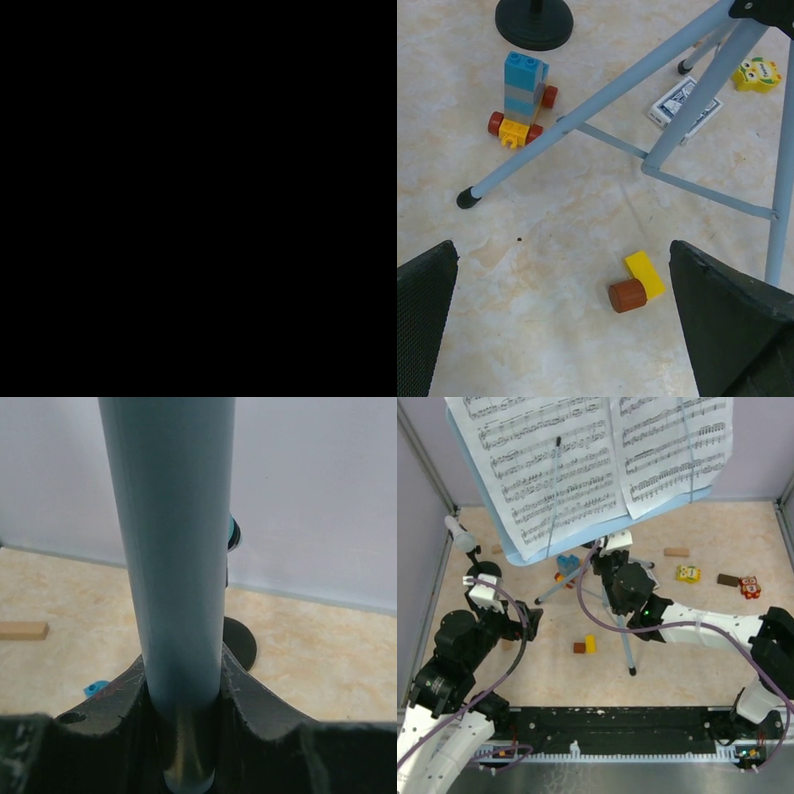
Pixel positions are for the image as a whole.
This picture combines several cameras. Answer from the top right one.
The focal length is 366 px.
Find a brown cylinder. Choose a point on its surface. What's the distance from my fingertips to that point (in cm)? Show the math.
Where the fingertips would meet: at (563, 250), depth ≈ 14.9 cm
Brown cylinder: at (634, 287), depth ≈ 36.9 cm
Ahead = object depth - fingertip depth = 36.9 - 14.9 = 22.0 cm
Right of the fingertips ≈ 7.2 cm
Down from the fingertips ≈ 6.6 cm
Total distance = √(ahead² + right² + down²) = √(22.0² + 7.2² + 6.6²) = 24.1 cm
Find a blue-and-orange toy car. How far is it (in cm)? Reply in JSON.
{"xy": [523, 97], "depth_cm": 38.1}
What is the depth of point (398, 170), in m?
0.41
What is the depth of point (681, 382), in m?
0.36
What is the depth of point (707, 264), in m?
0.12
